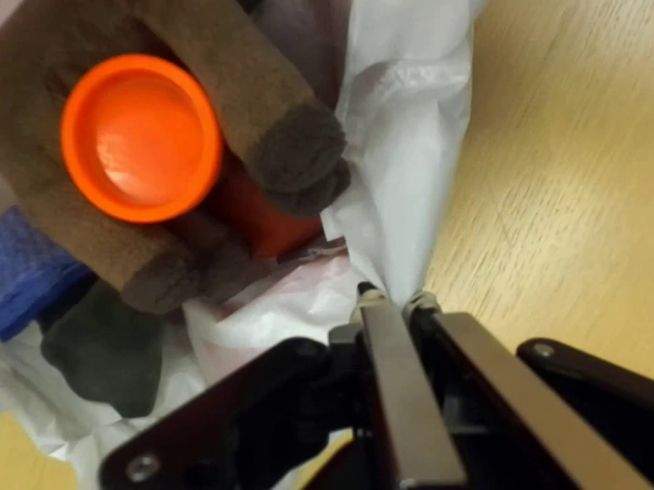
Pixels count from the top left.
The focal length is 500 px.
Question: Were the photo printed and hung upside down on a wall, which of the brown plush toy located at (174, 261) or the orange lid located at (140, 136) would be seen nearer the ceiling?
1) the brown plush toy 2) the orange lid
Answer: 1

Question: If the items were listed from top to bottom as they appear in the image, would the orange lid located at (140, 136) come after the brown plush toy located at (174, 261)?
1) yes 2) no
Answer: 2

